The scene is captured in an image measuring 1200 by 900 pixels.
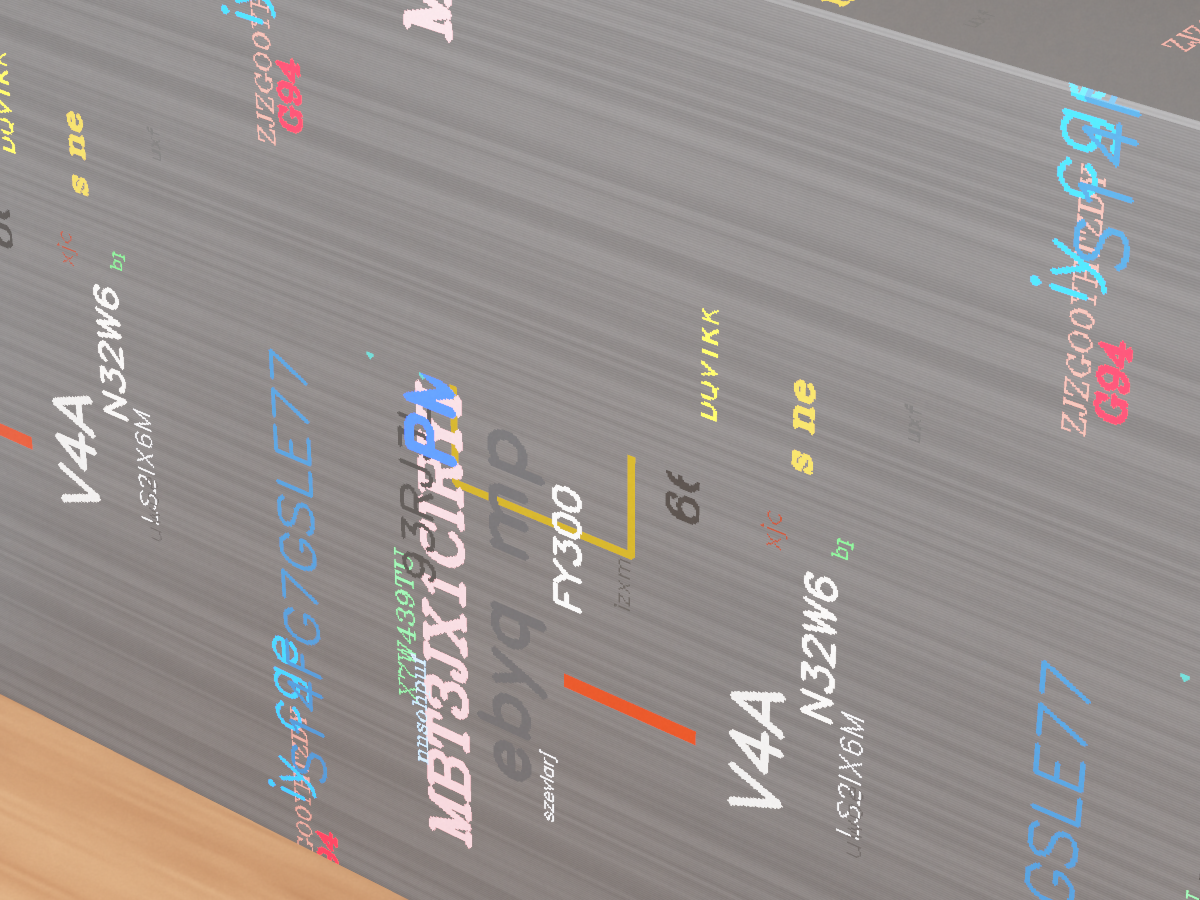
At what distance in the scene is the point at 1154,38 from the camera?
18.24 inches

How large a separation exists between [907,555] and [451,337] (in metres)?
0.087

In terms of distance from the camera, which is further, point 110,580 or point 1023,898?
point 110,580

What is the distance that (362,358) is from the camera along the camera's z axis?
1.838 feet

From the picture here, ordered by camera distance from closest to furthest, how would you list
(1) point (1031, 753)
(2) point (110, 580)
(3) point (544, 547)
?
(1) point (1031, 753), (3) point (544, 547), (2) point (110, 580)

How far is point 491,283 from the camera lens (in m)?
0.534

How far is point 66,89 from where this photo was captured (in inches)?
22.83

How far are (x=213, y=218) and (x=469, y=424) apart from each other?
0.058 meters

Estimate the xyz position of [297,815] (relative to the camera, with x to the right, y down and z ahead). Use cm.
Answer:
(-5.4, 6.6, 62.2)

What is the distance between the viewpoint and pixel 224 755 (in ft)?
2.062

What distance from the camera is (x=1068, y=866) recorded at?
0.507m

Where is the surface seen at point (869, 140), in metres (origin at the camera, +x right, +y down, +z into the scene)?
(0.037, -0.043, 0.475)

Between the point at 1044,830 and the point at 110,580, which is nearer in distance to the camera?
the point at 1044,830

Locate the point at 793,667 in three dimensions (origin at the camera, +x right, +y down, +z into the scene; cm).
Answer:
(2.9, 3.3, 52.6)

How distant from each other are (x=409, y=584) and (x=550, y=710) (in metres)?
0.033

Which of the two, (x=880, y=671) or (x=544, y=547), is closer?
(x=880, y=671)

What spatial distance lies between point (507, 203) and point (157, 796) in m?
0.168

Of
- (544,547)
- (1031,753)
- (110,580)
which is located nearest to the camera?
(1031,753)

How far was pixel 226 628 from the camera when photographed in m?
0.613

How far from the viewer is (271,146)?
0.553 meters

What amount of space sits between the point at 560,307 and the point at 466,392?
29 mm

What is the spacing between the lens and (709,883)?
55.9cm

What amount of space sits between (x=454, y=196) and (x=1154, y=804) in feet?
0.462
